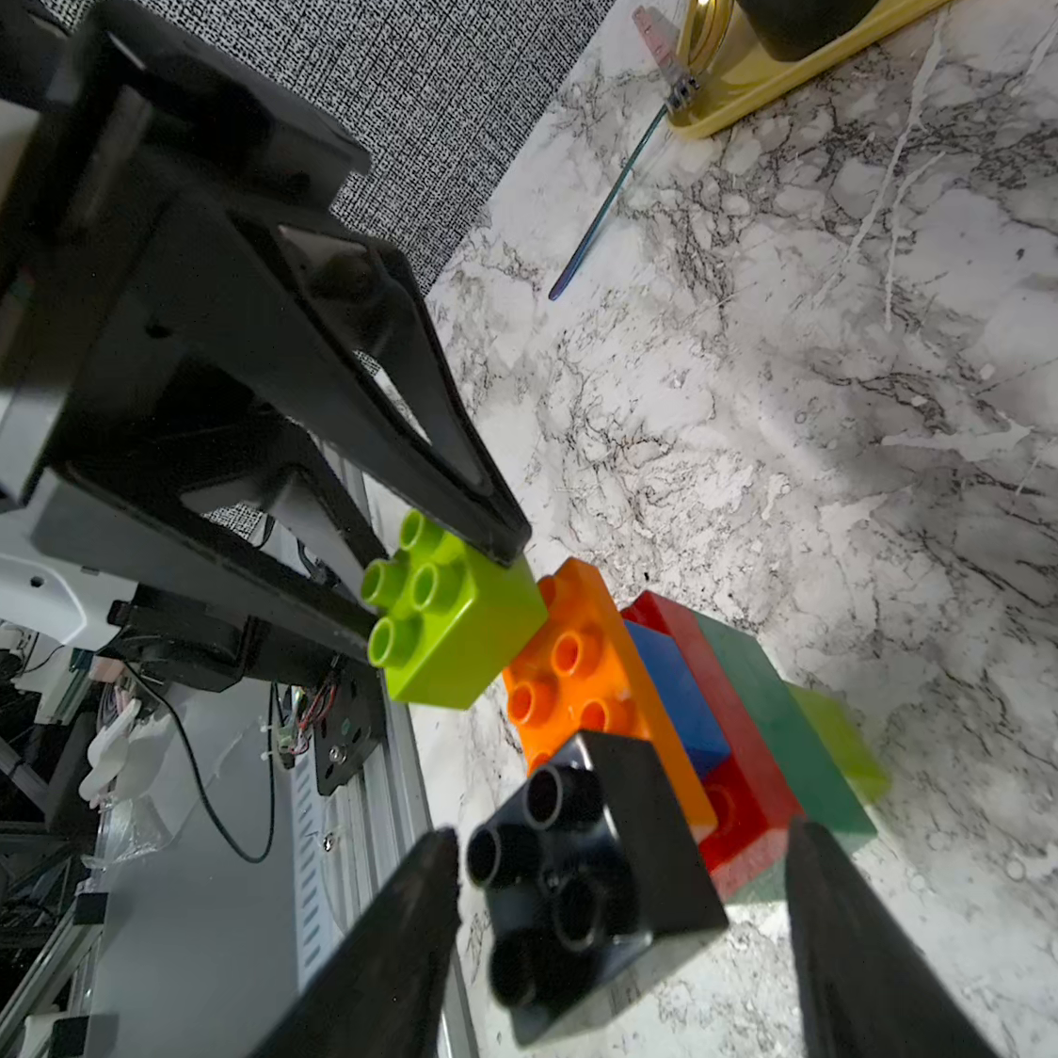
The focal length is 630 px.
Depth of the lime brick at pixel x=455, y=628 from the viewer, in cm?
12.6cm

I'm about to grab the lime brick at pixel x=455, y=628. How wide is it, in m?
0.035m

